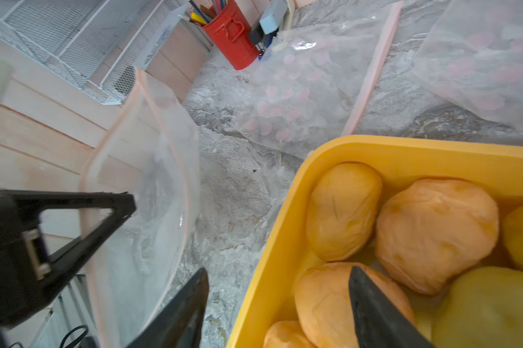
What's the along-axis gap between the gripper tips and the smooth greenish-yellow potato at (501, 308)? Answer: 0.5 cm
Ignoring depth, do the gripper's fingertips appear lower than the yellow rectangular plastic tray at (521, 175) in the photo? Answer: Yes
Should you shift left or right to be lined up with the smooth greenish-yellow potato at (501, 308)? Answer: Right
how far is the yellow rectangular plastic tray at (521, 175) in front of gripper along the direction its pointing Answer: 5.3 cm
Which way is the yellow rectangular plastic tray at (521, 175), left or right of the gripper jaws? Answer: Right
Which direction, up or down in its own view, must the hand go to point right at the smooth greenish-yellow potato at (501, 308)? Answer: Down
